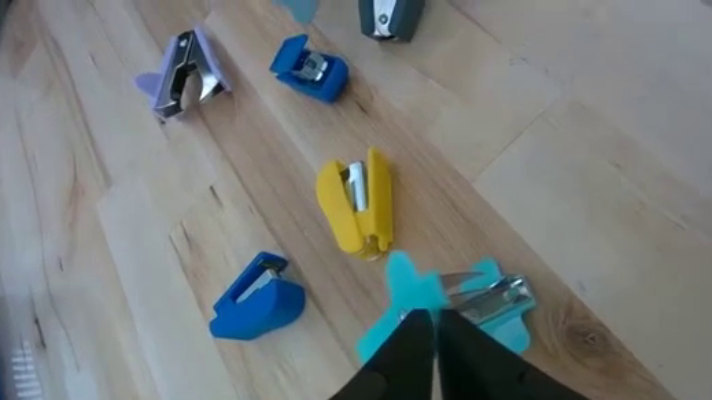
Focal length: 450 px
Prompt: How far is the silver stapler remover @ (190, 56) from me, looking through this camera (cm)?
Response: 23.7 cm, roughly.

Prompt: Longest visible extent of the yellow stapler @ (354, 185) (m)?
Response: 0.037 m or so.

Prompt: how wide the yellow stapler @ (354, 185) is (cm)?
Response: It's about 2.5 cm across.

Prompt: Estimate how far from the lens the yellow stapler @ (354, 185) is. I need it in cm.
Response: The yellow stapler @ (354, 185) sits about 16.5 cm away.

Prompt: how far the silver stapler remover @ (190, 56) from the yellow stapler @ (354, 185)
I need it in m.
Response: It's about 0.145 m.

